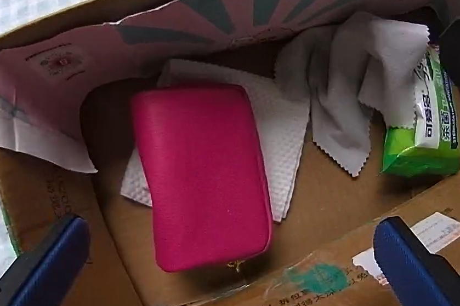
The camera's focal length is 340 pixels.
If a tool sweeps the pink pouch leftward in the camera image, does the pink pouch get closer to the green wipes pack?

no

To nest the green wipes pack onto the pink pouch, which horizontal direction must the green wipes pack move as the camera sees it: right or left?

left

